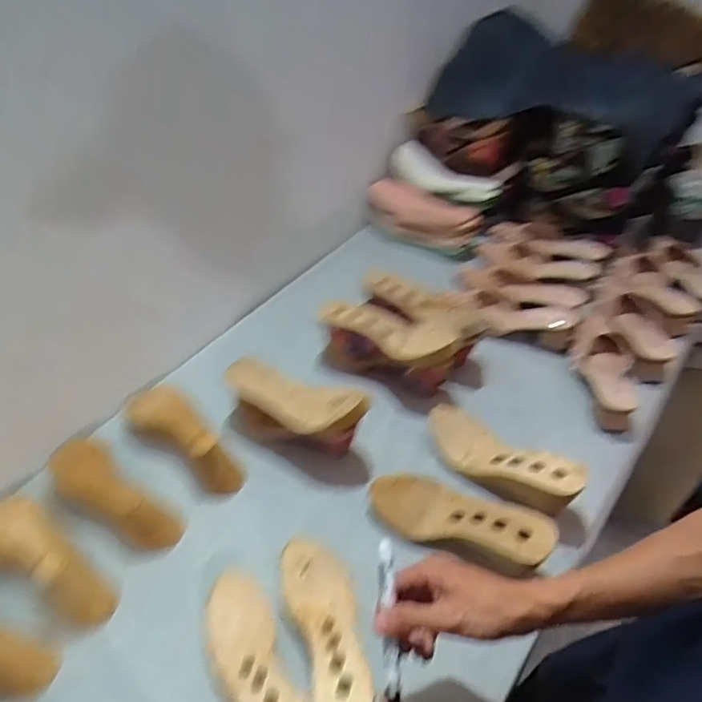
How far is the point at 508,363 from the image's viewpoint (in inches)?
35.97

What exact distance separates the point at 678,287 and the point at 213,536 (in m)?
0.951

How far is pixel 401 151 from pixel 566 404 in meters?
0.633

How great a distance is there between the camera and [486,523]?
25.88 inches

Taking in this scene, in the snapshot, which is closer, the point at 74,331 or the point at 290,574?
the point at 290,574

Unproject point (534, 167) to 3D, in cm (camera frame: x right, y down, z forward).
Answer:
(37.7, -37.7, 107.0)

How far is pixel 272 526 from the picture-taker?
774 mm

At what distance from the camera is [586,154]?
3.363 feet

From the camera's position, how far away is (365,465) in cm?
81.2

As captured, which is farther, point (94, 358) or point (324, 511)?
point (94, 358)

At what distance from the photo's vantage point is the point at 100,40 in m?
0.780

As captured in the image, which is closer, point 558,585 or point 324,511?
point 558,585

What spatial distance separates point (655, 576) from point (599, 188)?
82.9 centimetres

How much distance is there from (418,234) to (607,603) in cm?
87.0

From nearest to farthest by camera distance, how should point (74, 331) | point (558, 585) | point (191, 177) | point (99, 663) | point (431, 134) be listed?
point (558, 585) → point (99, 663) → point (191, 177) → point (74, 331) → point (431, 134)

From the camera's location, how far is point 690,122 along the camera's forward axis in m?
1.098

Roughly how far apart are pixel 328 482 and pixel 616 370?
0.522 metres

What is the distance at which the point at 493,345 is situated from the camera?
956 millimetres

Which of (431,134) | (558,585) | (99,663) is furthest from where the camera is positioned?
(431,134)

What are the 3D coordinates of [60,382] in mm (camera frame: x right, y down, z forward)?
(-564, 62, 1014)

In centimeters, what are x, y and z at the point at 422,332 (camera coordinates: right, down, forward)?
(11.7, -2.9, 85.0)

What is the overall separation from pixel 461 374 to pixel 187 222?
1.991 ft

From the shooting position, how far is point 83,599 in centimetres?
65.9
